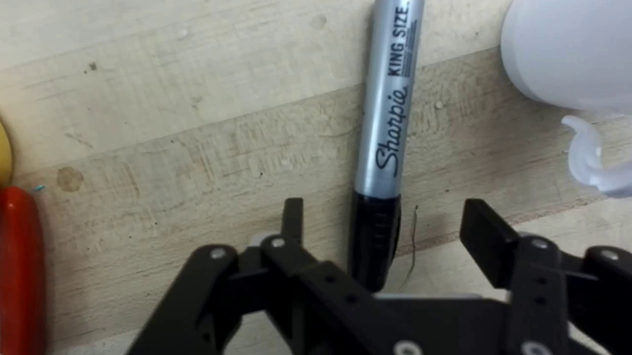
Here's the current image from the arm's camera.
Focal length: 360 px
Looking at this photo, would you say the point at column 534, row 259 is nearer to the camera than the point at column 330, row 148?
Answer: yep
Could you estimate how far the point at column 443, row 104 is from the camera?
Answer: about 178 mm
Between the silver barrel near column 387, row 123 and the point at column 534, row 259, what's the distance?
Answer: about 77 mm
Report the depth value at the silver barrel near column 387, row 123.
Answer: about 157 mm
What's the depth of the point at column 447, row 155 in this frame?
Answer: about 184 mm
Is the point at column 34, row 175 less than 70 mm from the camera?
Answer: nope
